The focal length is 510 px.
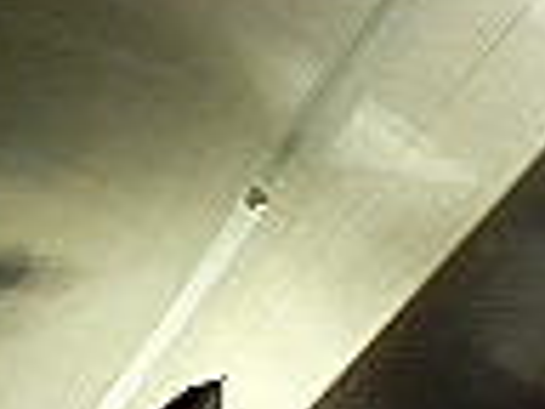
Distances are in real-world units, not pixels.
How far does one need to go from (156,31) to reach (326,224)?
68.9cm

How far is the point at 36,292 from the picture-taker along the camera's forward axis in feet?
0.897

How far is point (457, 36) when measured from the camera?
72.1 cm

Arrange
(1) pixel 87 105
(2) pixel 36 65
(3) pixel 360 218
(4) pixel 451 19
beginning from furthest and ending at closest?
(3) pixel 360 218 → (4) pixel 451 19 → (1) pixel 87 105 → (2) pixel 36 65

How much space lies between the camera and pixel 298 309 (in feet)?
3.075

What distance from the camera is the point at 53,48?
6.34 inches

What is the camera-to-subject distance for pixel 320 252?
879mm

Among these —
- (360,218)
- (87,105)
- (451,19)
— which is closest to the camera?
(87,105)

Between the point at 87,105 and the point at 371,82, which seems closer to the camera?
the point at 87,105

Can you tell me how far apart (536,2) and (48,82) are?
2.358ft

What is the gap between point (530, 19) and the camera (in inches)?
27.26

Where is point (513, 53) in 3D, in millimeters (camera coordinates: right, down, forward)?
(349, -218, 711)

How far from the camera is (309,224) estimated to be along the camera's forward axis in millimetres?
872

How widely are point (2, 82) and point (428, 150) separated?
27.62 inches

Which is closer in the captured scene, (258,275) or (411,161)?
(411,161)

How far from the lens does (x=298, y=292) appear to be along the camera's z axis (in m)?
0.923

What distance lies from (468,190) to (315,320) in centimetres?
35.9

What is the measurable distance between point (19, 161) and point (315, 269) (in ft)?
2.432

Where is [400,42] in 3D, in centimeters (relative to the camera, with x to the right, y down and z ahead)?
(18.6, -23.5, 72.5)

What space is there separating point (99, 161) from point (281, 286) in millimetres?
726

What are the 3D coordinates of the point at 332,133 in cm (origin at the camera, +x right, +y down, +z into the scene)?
(9.5, -11.2, 79.9)

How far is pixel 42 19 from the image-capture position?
0.150 meters

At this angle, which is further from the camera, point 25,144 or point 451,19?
point 451,19
